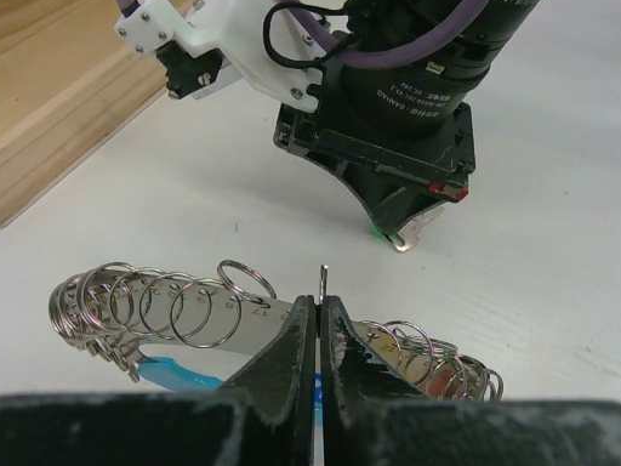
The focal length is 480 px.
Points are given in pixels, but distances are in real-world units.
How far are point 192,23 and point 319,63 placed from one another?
0.186 ft

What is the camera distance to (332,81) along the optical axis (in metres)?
0.22

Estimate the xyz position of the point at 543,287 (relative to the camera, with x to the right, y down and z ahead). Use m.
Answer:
(0.148, 0.034, 0.293)

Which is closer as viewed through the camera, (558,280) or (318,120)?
(318,120)

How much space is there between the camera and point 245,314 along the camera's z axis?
6.06 inches

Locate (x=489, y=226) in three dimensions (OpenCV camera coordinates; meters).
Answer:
(0.126, -0.005, 0.328)

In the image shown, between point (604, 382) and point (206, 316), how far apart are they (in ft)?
0.74

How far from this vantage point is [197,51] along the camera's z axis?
20.2 centimetres

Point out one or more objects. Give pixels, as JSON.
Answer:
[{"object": "keyring", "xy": [192, 312]}]

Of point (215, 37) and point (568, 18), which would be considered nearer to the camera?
point (215, 37)

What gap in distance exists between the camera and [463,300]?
292 millimetres

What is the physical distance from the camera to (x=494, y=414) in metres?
0.03

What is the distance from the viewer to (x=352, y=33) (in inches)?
7.91

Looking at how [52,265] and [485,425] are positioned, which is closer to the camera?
[485,425]

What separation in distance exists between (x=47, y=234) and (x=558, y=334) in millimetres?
360

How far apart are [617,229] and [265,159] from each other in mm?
267

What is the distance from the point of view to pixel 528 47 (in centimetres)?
46.5

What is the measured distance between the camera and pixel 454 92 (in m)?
0.20
